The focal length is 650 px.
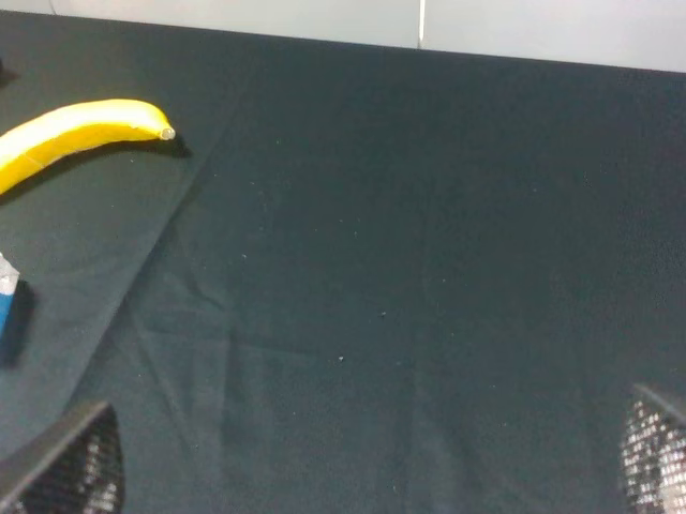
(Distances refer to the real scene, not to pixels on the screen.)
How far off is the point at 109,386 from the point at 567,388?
0.284 m

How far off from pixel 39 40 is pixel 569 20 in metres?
0.535

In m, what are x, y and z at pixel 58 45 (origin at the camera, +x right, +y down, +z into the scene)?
(-0.298, -0.221, 0.685)

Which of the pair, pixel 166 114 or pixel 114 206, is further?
pixel 166 114

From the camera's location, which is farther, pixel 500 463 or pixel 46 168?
pixel 46 168

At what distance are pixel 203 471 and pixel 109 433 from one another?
11.43 inches

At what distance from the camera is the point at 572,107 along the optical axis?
58.0cm

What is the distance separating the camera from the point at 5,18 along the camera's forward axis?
0.729m

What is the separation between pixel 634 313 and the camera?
0.435m

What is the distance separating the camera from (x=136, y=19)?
2.338ft

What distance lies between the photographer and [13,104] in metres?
0.622

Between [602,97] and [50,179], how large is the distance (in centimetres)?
48.3

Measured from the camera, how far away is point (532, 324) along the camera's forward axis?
432 millimetres

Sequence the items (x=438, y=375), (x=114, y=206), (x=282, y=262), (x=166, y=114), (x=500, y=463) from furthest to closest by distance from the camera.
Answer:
(x=166, y=114) → (x=114, y=206) → (x=282, y=262) → (x=438, y=375) → (x=500, y=463)

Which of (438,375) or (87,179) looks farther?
(87,179)

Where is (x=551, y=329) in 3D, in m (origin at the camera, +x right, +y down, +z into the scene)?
(0.135, 0.047, 0.429)

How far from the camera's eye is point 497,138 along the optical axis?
0.557m

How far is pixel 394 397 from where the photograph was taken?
0.401 meters

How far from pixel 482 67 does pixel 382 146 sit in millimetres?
148

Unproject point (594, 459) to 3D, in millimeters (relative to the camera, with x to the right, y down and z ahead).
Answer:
(140, 114, 371)

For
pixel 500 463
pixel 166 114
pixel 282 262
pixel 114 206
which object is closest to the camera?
pixel 500 463

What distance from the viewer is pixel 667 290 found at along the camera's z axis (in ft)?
1.462

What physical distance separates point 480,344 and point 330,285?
0.363 feet
